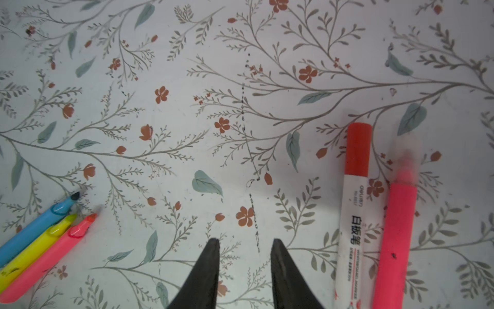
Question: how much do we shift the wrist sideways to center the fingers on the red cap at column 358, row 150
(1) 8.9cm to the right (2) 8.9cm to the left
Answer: (1) 8.9cm to the right

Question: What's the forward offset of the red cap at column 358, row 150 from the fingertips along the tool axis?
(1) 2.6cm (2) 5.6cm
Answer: (2) 5.6cm

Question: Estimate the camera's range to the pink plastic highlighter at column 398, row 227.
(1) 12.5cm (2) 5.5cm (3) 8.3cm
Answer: (1) 12.5cm

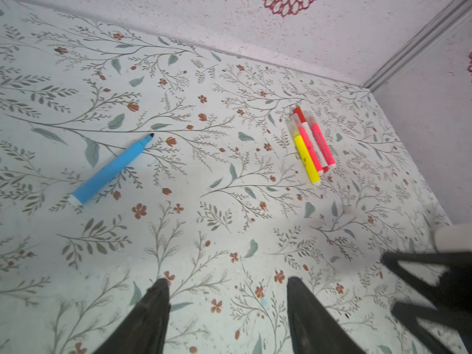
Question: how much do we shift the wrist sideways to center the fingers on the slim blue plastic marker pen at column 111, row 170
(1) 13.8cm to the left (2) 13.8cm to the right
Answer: (1) 13.8cm to the left

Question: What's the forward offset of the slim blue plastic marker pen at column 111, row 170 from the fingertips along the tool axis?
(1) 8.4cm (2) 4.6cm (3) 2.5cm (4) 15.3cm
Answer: (4) 15.3cm

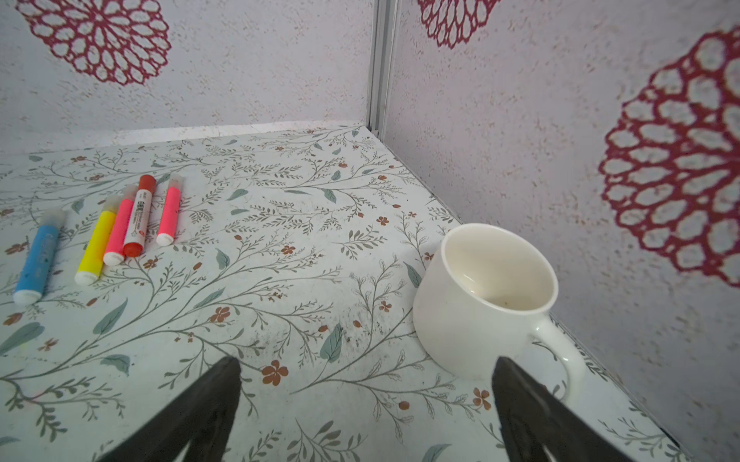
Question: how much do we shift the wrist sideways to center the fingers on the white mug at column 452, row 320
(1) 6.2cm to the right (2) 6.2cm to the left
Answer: (1) 6.2cm to the right

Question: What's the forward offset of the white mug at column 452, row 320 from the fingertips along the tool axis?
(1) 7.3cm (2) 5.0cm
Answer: (1) 7.3cm

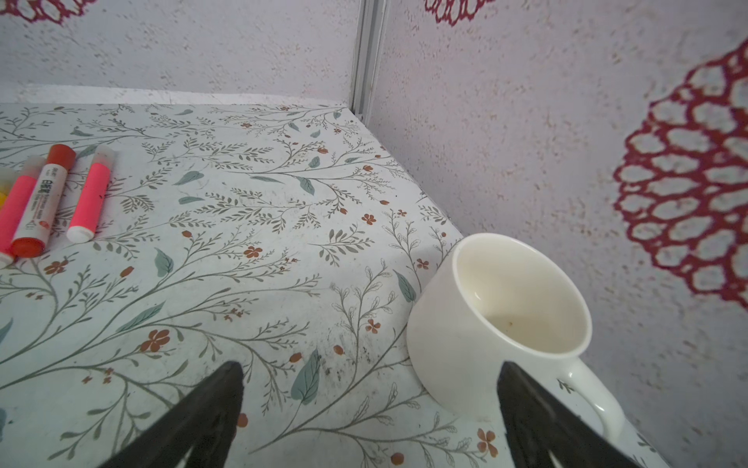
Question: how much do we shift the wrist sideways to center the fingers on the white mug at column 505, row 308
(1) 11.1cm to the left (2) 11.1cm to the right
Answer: (2) 11.1cm to the right

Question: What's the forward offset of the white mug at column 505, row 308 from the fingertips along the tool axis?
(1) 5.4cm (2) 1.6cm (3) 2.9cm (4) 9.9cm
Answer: (4) 9.9cm

